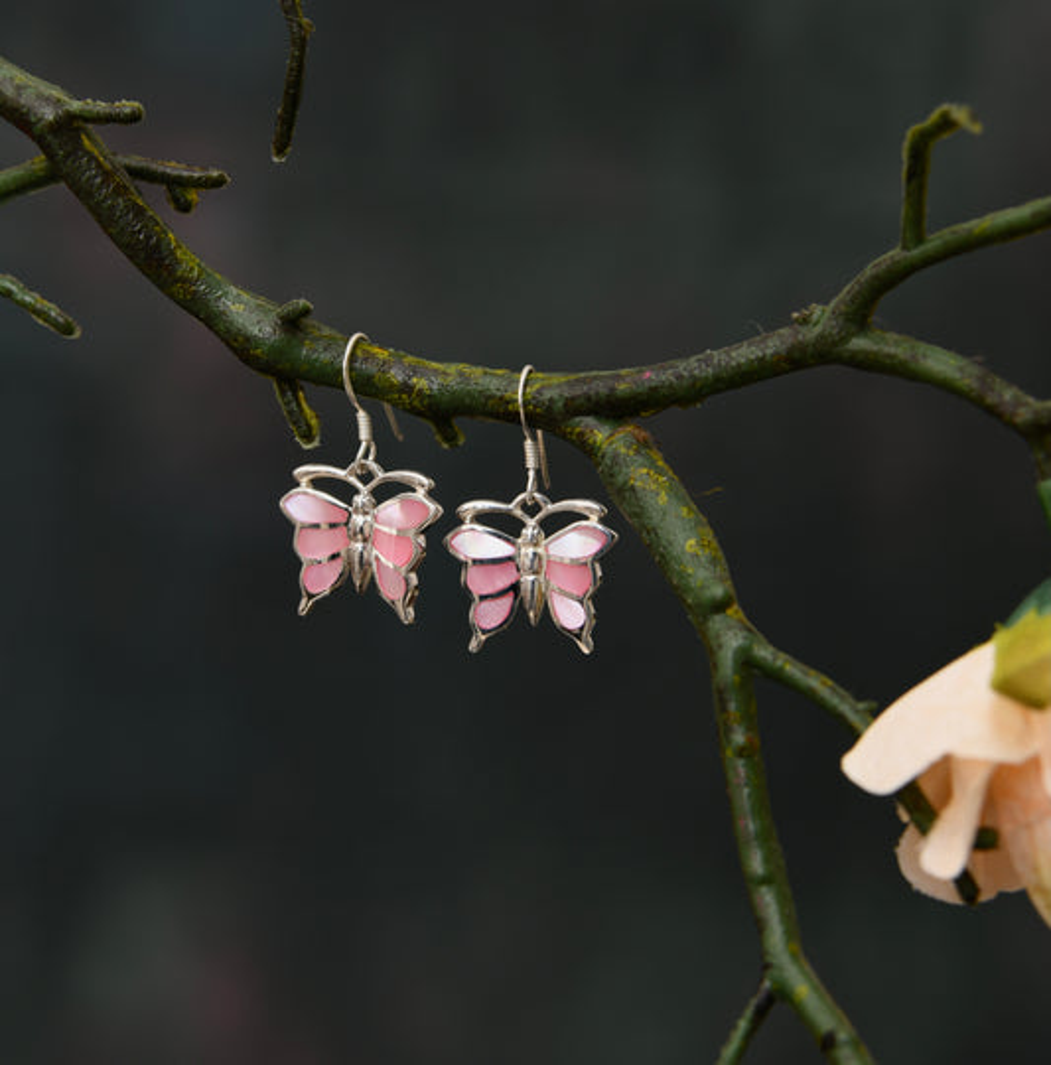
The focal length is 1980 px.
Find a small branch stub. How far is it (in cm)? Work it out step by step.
Position in the image: (923, 166)
Opposite edges: (902, 249), (949, 105)
Span in pixels = √((949 - 902)² + (249 - 105)²) = 151 px
Real span ≈ 1.4 cm
Distance = focal length · real span / span in pixels = 1980 · 1.4 / 151 = 18.4 cm
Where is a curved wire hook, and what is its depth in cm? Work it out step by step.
Position in the image: (361, 413)
Opposite edges: (350, 340), (373, 460)
Span in pixels = √((373 - 350)² + (460 - 340)²) = 122 px
Real span ≈ 1.4 cm
Distance = focal length · real span / span in pixels = 1980 · 1.4 / 122 = 22.7 cm
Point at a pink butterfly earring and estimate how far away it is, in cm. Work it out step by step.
Position in the image: (531, 555)
Opposite edges: (527, 367), (533, 624)
Span in pixels = √((533 - 527)² + (624 - 367)²) = 257 px
Real span ≈ 2.8 cm
Distance = focal length · real span / span in pixels = 1980 · 2.8 / 257 = 21.6 cm
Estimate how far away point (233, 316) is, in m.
0.224
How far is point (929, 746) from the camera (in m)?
0.169
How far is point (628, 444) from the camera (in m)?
0.204
